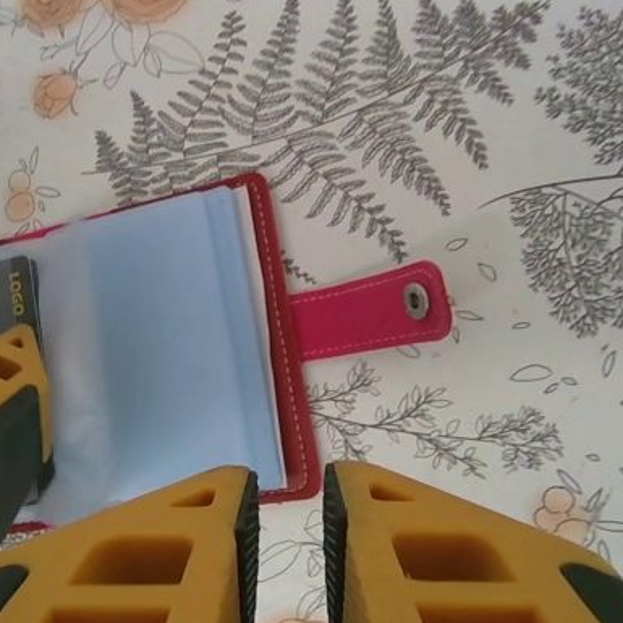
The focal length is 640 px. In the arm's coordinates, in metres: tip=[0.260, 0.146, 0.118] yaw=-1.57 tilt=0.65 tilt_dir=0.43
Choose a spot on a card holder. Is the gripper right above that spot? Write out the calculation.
Card holder: at (274, 347)
Spot straight below the gripper: (395, 416)
Offset right in the picture ~ -0.038 m
Offset up in the picture ~ 0.021 m
Picture right, in the arm's axes = (cos(yaw), sin(yaw)) = (cos(-1.57), sin(-1.57)) = (0.001, -1.000)
Picture up, in the arm's axes = (-sin(yaw), cos(yaw)) = (1.000, 0.001)
Move = offset right * picture right + offset up * picture up = -0.038 * (0.001, -1.000) + 0.021 * (1.000, 0.001) = (0.021, 0.038) m
Target = tip + move = (0.260, 0.146) + (0.021, 0.038) = (0.281, 0.184) m
Length of the move = sqrt(0.021**2 + 0.038**2) = 0.043 m
Lined up (within 0.02 m)? 0.043 >= 0.02, so no
